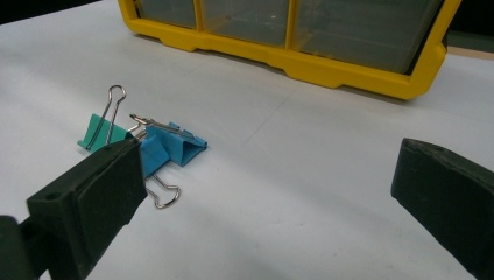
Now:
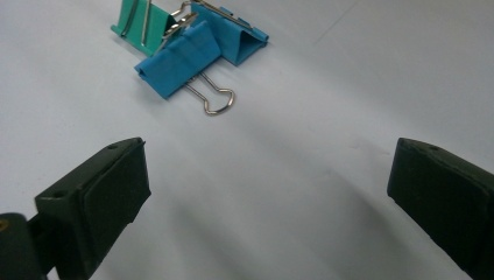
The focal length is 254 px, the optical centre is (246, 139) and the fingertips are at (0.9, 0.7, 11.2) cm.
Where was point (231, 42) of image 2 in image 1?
[177, 149]
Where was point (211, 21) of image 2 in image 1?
[160, 135]
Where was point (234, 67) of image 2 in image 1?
[180, 167]
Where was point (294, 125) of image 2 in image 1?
[229, 210]
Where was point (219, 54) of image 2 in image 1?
[168, 158]
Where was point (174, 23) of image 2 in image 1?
[131, 137]
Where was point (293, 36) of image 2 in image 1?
[226, 140]
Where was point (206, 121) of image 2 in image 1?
[156, 214]
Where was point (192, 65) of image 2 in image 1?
[146, 169]
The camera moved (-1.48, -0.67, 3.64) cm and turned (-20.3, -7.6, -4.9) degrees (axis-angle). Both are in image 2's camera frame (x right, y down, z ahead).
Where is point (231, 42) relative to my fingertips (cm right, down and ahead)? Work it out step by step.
In image 1: (177, 149)
Lens distortion: small
With the camera's turn undone = (177, 149) rotated by (20.3, 7.6, 4.9) degrees = (213, 52)
Parallax in x = 213 - 231 = -18 px
Pixels from centre = 213 - 246 = -33 px
Depth = (focal length * move right - pixels from centre * move ahead) / parallax = (254 * (-1.48) - (-33) * 3.64) / (-18) = (-375.92 - (-120.12)) / (-18) = -255.8 / (-18) = 14.2 cm
Right of the camera = (x - centre x) * depth / focal length = (231 - 246) * 14.2 / 254 = -0.8 cm
Down from the camera = (y - centre y) * depth / focal length = (42 - 139) * 14.2 / 254 = -5.4 cm
Offset = (right, down, depth) - fingertips = (-0.8, -5.4, 14.2) - (0.9, 0.7, 11.2) = (-1.7, -6.1, 3.0) cm
Between the fingers? no
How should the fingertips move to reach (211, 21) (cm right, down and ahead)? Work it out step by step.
In image 1: (160, 135)
Lens distortion: small
With the camera's turn undone = (160, 135) rotated by (20.3, 7.6, 4.9) degrees = (196, 36)
Parallax in x = 196 - 211 = -15 px
Pixels from centre = 196 - 246 = -50 px
Depth = (focal length * move right - pixels from centre * move ahead) / parallax = (254 * (-1.48) - (-50) * 3.64) / (-15) = (-375.92 - (-182)) / (-15) = -193.92 / (-15) = 12.9 cm
Right of the camera = (x - centre x) * depth / focal length = (211 - 246) * 12.9 / 254 = -1.8 cm
Down from the camera = (y - centre y) * depth / focal length = (21 - 139) * 12.9 / 254 = -6.0 cm
Offset = (right, down, depth) - fingertips = (-1.8, -6.0, 12.9) - (0.9, 0.7, 11.2) = (-2.7, -6.7, 1.7) cm
Between the fingers? no
